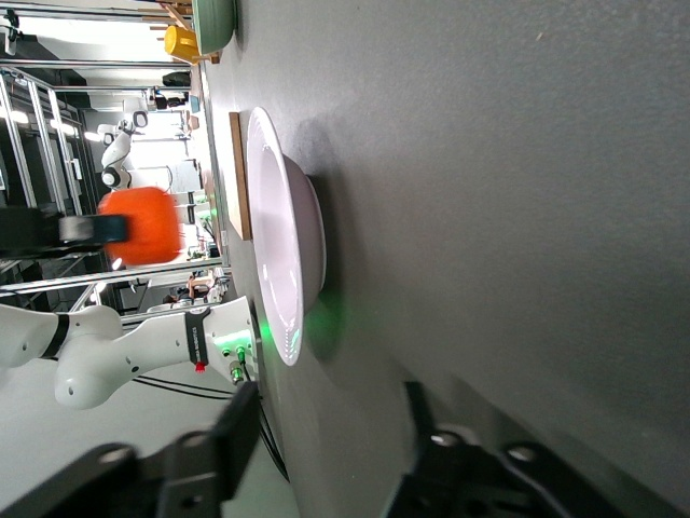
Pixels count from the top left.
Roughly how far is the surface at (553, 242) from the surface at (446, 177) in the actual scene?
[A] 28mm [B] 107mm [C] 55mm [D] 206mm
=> C
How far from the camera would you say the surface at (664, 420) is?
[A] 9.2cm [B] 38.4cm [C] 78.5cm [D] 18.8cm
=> A
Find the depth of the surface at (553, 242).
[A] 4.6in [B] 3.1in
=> A
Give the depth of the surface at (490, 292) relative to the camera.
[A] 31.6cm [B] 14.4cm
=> B
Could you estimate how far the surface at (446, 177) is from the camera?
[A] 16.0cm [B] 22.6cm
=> A
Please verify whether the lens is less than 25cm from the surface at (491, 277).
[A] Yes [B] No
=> A
